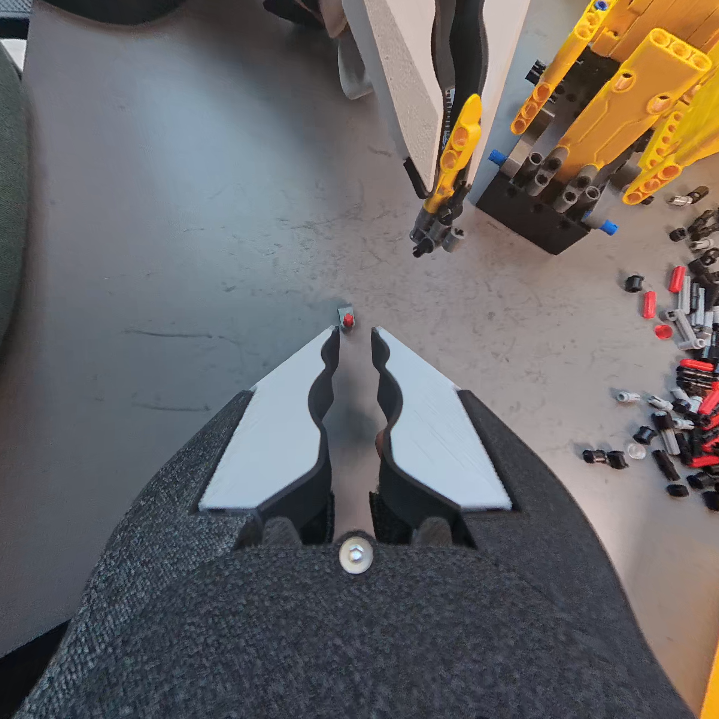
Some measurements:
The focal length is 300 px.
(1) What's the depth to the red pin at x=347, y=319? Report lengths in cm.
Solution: 15.6
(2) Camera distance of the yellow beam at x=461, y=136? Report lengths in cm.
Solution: 10.2
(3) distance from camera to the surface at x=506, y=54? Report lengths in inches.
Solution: 4.1
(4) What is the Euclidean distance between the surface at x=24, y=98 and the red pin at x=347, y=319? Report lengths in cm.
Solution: 21.5
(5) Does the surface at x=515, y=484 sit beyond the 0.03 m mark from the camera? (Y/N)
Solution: Y
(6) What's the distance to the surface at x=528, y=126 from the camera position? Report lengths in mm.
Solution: 150
